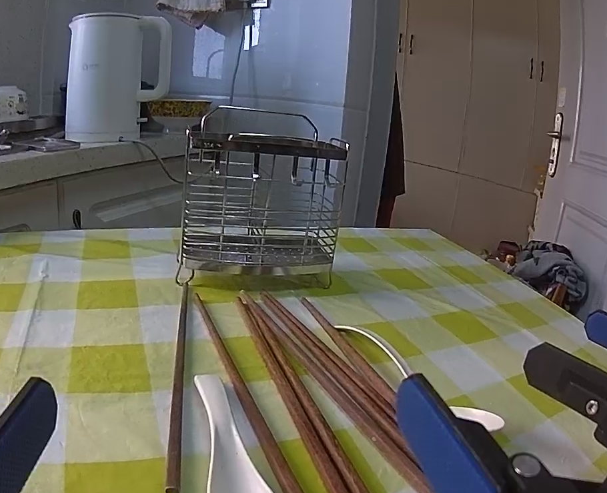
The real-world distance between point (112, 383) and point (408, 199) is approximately 2.549 metres.
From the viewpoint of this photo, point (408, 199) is 2.624 metres away.
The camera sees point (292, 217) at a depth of 0.422 metres.
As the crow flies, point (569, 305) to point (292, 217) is 1.340 metres.
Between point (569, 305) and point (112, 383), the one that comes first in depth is point (112, 383).
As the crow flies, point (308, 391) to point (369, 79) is 0.882 metres.
